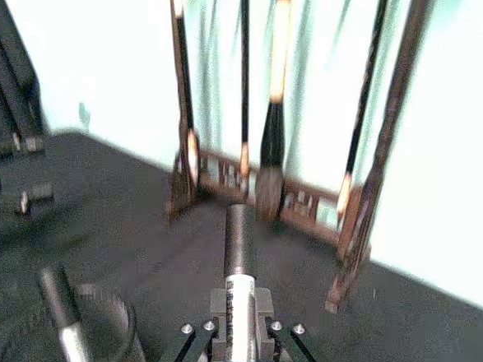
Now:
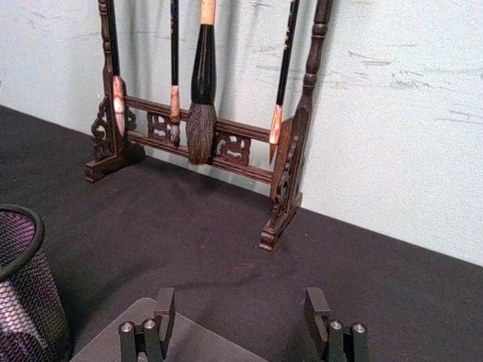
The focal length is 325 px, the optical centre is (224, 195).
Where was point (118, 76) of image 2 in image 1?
[192, 129]
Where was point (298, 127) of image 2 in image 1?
[367, 196]
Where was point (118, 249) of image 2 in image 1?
[192, 301]
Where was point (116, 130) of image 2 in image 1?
[190, 179]
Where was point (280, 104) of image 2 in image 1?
[350, 170]
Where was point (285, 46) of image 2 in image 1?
[356, 124]
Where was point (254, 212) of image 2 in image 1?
[320, 264]
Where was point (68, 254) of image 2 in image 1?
[151, 303]
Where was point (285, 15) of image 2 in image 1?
[356, 78]
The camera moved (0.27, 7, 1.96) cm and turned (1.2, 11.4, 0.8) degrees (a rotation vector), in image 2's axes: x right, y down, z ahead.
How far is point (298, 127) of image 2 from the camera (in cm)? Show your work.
Same point in image 1: (367, 196)
Lens distortion: small
Without the rotation = (367, 196) rotated by (-1.2, -11.4, -0.8) degrees = (295, 201)
Shift in y = 201 - 127 = 74 px
Pixels from centre = 201 - 195 = 6 px
Depth = (focal length * move down - pixels from centre * move ahead) / shift = (325 * 7 - 6 * 1.96) / 74 = (2275 - 11.76) / 74 = 2263.24 / 74 = 30.6 cm
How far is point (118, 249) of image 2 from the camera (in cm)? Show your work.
Same point in image 1: (192, 301)
Lens distortion: small
Without the rotation = (192, 301) rotated by (-1.2, -11.4, -0.8) degrees = (126, 314)
Shift in y = 314 - 249 = 65 px
Pixels from centre = 314 - 195 = 119 px
Depth = (focal length * move down - pixels from centre * move ahead) / shift = (325 * 7 - 119 * 1.96) / 65 = (2275 - 233.24) / 65 = 2041.76 / 65 = 31.4 cm
